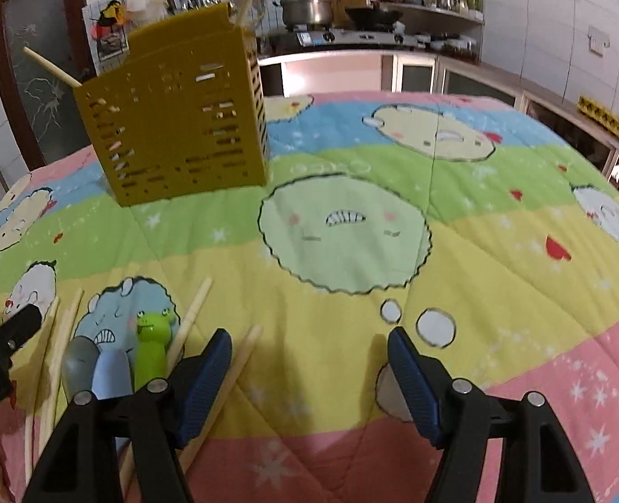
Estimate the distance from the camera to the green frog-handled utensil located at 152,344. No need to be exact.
about 0.11 m
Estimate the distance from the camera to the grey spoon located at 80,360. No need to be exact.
about 0.11 m
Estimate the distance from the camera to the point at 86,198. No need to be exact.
about 0.24 m
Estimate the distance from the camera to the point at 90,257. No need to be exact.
about 0.18 m
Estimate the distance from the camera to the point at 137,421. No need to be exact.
about 0.05 m
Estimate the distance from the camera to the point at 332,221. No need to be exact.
about 0.18 m
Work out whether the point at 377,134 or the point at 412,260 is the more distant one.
the point at 377,134
